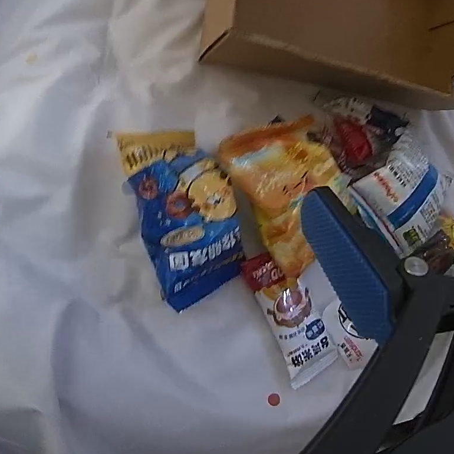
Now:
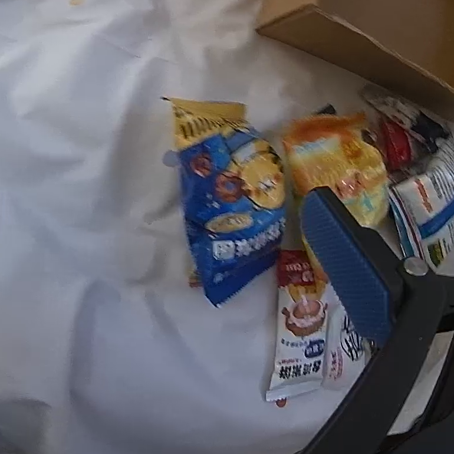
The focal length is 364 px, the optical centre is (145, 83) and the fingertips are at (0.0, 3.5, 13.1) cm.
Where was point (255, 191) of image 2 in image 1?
[203, 206]
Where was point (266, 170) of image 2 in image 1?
[213, 186]
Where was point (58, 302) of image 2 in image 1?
[39, 321]
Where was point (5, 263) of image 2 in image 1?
out of view
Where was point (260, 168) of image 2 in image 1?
[207, 184]
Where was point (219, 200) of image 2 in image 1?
[170, 217]
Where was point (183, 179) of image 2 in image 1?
[137, 203]
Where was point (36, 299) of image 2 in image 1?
[20, 321]
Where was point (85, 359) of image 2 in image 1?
[71, 371]
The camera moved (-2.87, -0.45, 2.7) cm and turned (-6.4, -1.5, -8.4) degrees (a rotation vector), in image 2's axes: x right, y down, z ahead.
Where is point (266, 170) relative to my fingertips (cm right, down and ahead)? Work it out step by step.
Same point in image 1: (213, 186)
Lens distortion: too large to triangulate
Depth by eye ~ 19.5 cm
Right of the camera ~ 6.9 cm
Down from the camera ~ 4.9 cm
Offset = (right, down, depth) - fingertips = (6.9, 4.9, 19.5) - (0.0, 3.5, 13.1) = (6.9, 1.4, 6.4) cm
Would closing now pinch that exact spot? no
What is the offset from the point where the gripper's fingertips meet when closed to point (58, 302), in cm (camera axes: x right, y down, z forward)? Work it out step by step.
Same point in image 1: (39, 321)
Lens distortion: too large to triangulate
Depth by eye ~ 15.4 cm
Right of the camera ~ -4.3 cm
Down from the camera ~ 10.9 cm
Offset = (right, down, depth) - fingertips = (-4.3, 10.9, 15.4) - (0.0, 3.5, 13.1) = (-4.3, 7.4, 2.3) cm
Would closing now pinch that exact spot? no
